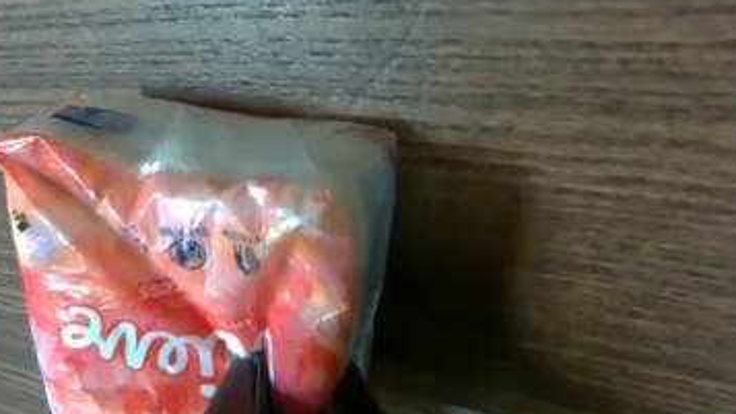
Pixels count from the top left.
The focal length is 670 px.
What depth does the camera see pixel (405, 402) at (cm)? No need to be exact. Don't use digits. ten centimetres
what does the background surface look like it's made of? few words wood or wood-effect laminate
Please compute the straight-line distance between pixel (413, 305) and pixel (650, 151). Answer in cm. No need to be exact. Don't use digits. four centimetres
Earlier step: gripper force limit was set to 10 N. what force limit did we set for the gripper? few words 10 N
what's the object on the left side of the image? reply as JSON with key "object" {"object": "red-orange packet"}
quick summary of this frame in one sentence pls A shiny, crumpled red-orange packet with white lettering lies on a brown wood-grain surface, with dark gripper tips at the bottom edge.
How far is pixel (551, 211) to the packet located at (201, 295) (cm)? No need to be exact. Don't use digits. five centimetres
